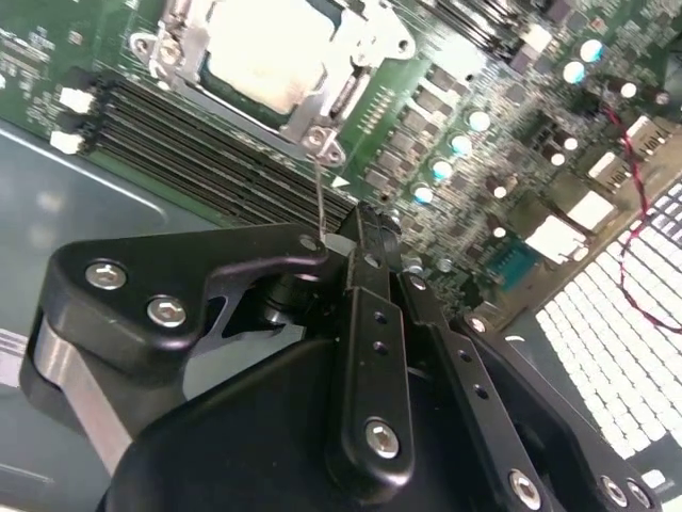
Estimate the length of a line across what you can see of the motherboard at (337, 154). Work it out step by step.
True size ~ 26.5 cm
Opposite edges: (67, 154), (656, 154)
Size in pixels = 656 - 67 = 589 px
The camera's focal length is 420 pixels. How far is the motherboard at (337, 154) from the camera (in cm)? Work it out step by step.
Depth = focal length * true size / size in pixels = 420 * 26.5 / 589 = 18.9 cm
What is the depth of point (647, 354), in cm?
14.6
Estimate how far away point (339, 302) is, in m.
0.102
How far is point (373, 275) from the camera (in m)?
0.113
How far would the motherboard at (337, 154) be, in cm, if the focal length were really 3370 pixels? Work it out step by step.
Depth = focal length * true size / size in pixels = 3370 * 26.5 / 589 = 151.6 cm
